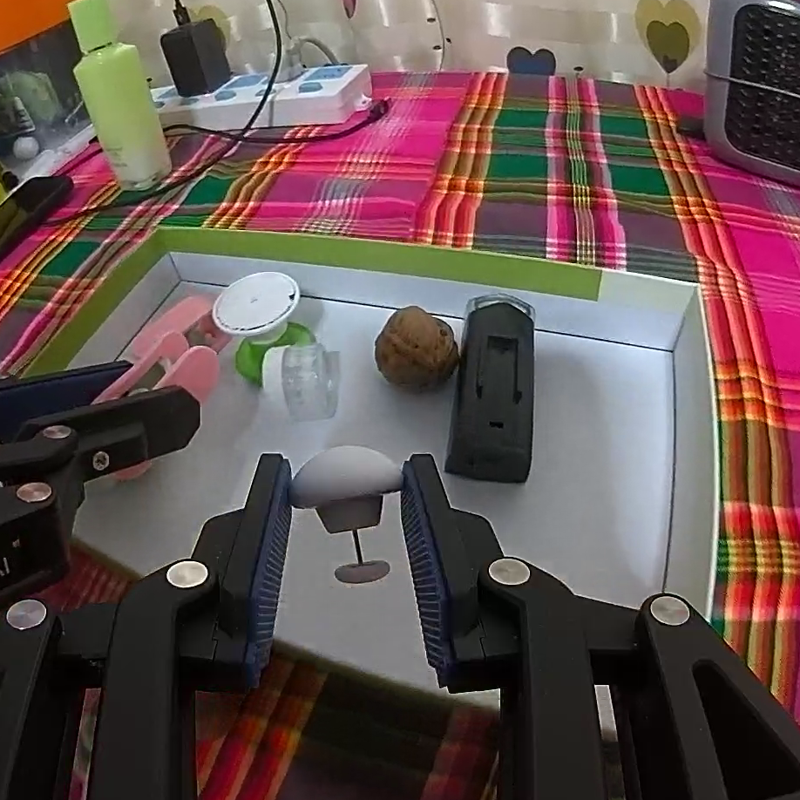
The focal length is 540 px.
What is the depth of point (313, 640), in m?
0.137
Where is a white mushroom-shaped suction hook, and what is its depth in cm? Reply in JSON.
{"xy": [346, 481], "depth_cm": 11.0}
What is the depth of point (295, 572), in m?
0.154
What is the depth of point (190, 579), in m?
0.077
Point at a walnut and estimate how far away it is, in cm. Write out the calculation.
Position in the image: (414, 351)
Edge pixels: (381, 331), (451, 372)
Size in the image = √((451 - 381)² + (372 - 331)²) = 81 px
Physical size ≈ 2.8 cm
Distance from the camera = focal length · physical size / size in the image = 540 · 2.8 / 81 = 18.7 cm
